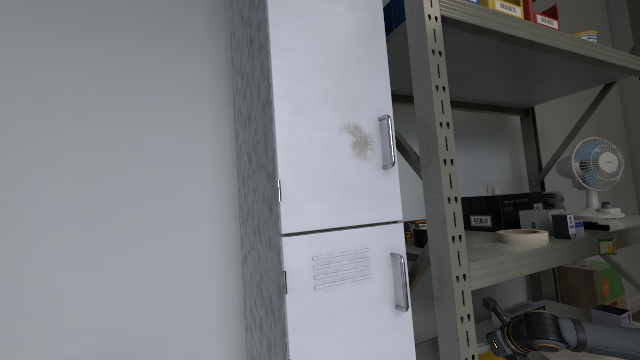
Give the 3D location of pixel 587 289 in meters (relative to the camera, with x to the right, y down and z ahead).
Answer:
(1.258, 0.515, 1.353)

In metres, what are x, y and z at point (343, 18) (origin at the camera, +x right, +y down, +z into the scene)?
(0.052, -0.356, 0.634)

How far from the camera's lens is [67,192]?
807 millimetres

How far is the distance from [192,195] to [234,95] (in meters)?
0.361

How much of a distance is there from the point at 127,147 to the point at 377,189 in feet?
2.509

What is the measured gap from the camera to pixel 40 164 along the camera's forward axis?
789 millimetres

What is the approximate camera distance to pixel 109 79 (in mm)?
876

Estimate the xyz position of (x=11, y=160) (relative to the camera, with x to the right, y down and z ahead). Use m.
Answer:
(-0.821, -0.052, 0.765)

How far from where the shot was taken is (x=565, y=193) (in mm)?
1842

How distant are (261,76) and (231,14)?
1.673ft

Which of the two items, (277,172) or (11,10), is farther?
(11,10)

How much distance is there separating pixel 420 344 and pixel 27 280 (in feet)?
4.102

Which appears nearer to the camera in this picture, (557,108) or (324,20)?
(324,20)

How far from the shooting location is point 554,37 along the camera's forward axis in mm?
784

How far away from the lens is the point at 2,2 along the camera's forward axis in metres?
0.790

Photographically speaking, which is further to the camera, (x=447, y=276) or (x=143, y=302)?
(x=143, y=302)

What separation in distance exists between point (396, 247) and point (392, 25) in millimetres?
607

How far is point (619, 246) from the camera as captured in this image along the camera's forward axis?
81.6 centimetres

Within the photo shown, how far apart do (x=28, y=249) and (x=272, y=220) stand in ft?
2.314

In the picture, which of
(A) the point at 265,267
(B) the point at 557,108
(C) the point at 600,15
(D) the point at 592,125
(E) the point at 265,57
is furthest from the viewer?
(C) the point at 600,15

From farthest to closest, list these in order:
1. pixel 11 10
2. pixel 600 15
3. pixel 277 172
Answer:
1. pixel 600 15
2. pixel 11 10
3. pixel 277 172

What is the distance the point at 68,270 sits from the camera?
2.595 ft

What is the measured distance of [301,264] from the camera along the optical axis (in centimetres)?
53.7
